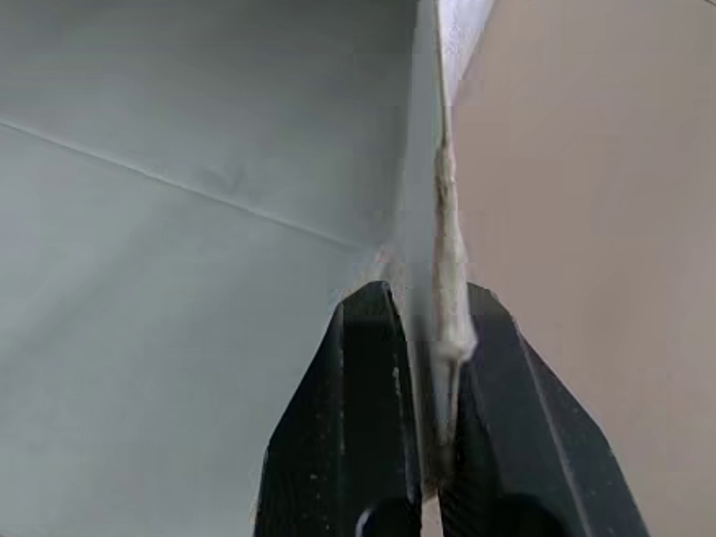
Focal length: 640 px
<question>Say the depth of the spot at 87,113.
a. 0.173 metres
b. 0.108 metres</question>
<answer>a</answer>
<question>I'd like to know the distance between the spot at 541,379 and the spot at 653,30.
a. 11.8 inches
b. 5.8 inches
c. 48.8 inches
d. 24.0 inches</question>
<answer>b</answer>
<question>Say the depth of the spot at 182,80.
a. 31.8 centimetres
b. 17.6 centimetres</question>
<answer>b</answer>
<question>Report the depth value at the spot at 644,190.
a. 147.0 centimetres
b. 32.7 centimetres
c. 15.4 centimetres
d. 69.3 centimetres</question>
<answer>c</answer>
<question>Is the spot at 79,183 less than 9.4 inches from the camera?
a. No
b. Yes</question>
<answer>b</answer>
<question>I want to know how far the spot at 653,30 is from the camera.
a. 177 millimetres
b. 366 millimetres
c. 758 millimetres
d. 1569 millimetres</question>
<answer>a</answer>
